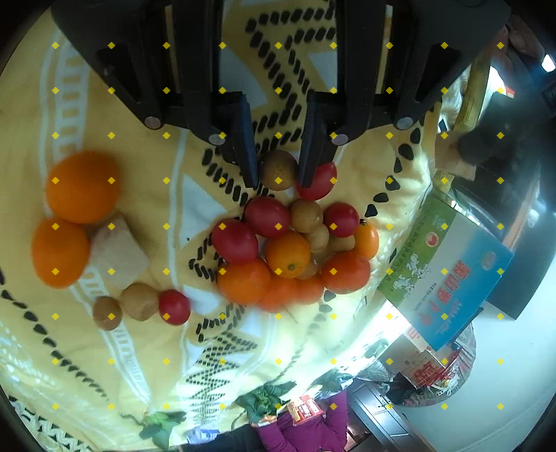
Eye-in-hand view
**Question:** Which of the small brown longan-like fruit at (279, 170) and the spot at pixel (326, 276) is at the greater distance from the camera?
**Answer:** The spot at pixel (326, 276)

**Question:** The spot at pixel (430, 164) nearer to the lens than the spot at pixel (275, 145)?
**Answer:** Nope

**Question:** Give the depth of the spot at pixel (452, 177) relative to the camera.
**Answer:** 19.5 cm

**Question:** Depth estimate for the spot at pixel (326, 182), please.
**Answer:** 13.4 cm

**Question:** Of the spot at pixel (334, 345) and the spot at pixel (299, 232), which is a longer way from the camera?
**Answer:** The spot at pixel (334, 345)

